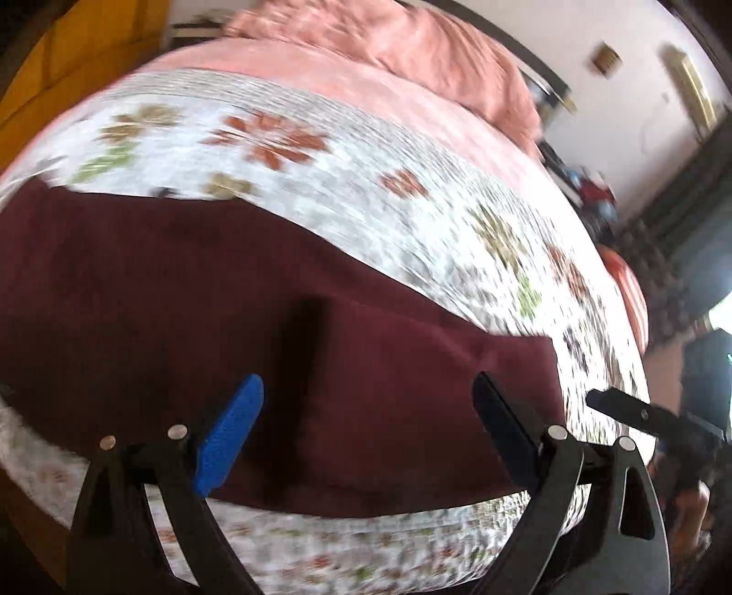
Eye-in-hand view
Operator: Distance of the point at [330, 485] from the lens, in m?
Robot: Approximately 0.137 metres
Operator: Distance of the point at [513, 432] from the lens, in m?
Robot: Approximately 0.073 metres
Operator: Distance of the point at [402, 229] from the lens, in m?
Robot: Approximately 0.314 metres
